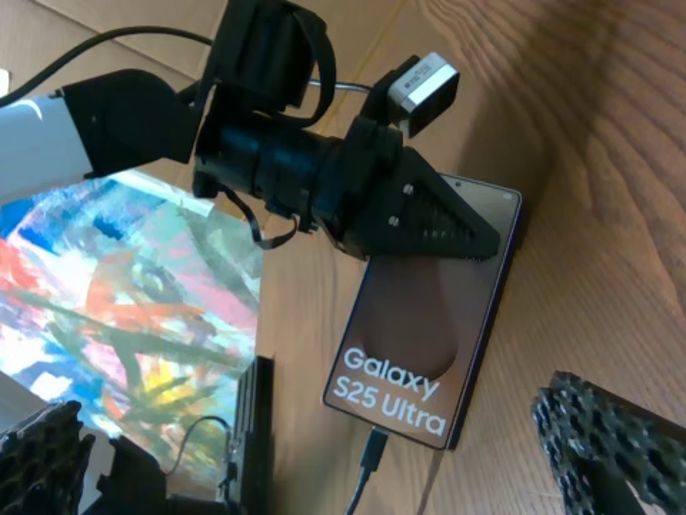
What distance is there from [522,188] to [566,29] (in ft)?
0.383

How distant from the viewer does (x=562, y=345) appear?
23.6 centimetres

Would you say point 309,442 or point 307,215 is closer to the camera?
point 307,215

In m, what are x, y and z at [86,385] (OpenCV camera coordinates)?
(-0.708, 0.354, 1.207)

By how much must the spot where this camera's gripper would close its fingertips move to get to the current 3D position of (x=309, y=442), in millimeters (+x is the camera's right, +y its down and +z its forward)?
(-21, 133, 323)

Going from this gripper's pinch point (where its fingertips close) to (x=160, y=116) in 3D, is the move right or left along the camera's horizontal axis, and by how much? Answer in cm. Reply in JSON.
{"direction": "left", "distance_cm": 9.8}

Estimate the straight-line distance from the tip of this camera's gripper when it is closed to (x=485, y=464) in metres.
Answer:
0.189

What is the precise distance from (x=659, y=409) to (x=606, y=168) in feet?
0.405

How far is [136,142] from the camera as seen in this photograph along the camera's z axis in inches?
10.40

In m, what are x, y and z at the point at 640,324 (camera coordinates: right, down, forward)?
(0.125, 0.028, 0.209)

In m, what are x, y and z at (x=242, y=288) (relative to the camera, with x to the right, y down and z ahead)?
(-0.221, 0.067, 0.997)

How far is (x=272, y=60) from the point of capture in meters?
0.288

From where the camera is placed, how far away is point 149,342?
1.106 meters

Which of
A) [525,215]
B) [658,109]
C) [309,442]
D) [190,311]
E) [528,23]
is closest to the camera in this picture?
[658,109]

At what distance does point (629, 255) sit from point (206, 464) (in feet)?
5.042

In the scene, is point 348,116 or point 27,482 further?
point 348,116

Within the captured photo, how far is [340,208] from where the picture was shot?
0.878 ft

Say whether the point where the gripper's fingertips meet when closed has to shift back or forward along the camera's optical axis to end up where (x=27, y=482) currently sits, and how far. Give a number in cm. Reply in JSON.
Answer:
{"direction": "back", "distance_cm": 1.8}

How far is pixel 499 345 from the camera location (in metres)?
0.271

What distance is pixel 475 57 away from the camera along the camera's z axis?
41.8 cm

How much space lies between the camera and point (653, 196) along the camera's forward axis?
0.740 ft

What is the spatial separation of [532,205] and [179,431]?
1.365 metres

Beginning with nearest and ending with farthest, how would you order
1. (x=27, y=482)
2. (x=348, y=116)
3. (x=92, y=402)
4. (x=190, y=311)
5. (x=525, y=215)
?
(x=27, y=482), (x=525, y=215), (x=348, y=116), (x=190, y=311), (x=92, y=402)

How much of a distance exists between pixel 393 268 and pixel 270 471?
290 mm

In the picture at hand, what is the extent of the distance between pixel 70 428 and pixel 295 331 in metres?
0.458

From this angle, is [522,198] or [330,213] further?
[522,198]

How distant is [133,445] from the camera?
0.401m
